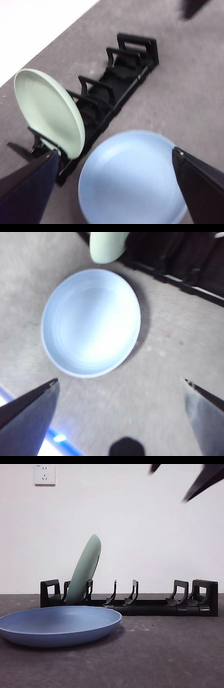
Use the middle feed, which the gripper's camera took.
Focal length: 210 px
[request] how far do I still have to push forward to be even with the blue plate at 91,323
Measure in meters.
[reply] 0.279 m
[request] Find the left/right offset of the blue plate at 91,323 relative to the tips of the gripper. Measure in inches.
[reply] left: 2.5 in
